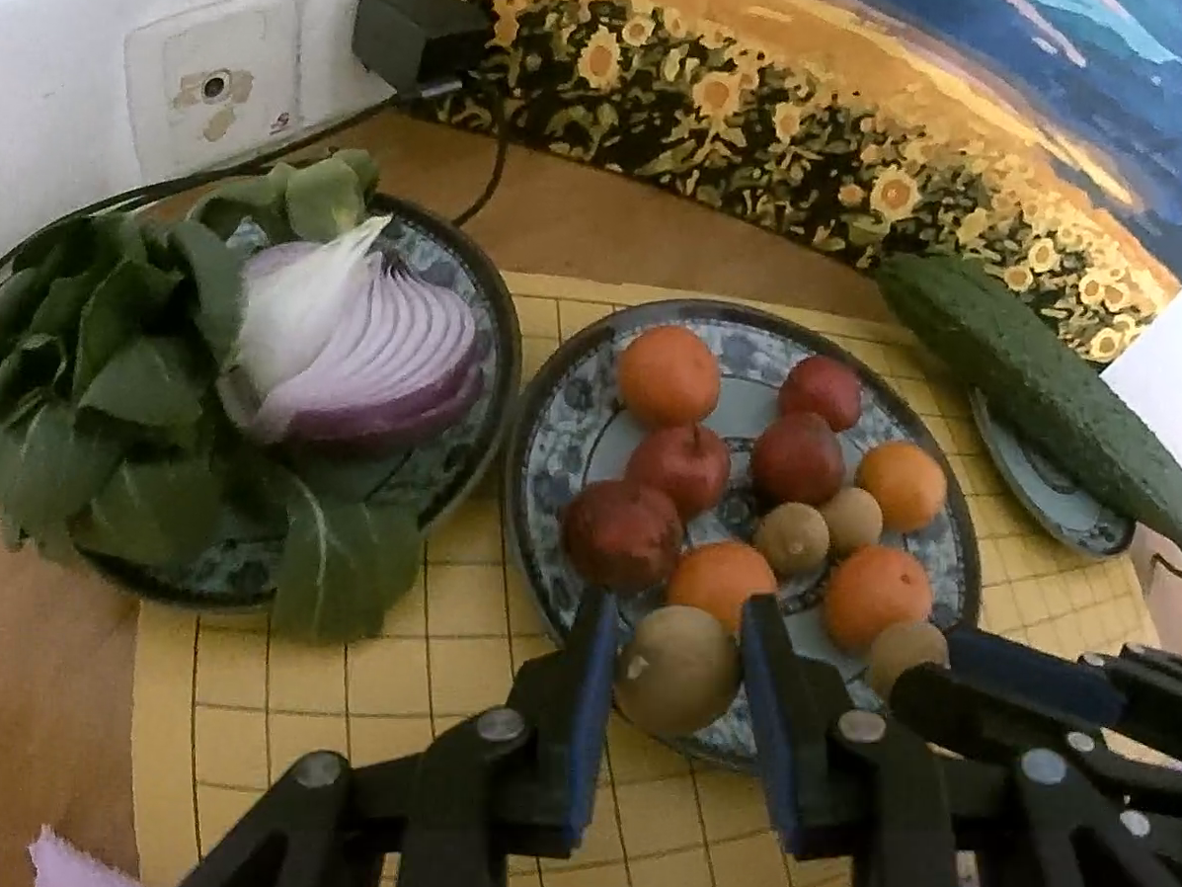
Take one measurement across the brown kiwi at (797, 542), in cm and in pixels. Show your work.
Real size ≈ 2.3 cm
Edge pixels: (772, 509), (817, 567)
Size in pixels = sqrt((817 - 772)^2 + (567 - 509)^2) = 73 px
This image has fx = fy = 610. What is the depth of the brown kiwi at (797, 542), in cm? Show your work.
Depth = focal length * real size / size in pixels = 610 * 2.3 / 73 = 19.2 cm
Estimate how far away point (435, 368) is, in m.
0.139
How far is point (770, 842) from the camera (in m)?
0.150
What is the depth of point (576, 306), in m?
0.237
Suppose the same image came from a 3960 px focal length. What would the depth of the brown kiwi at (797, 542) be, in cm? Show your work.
Depth = focal length * real size / size in pixels = 3960 * 2.3 / 73 = 124.8 cm
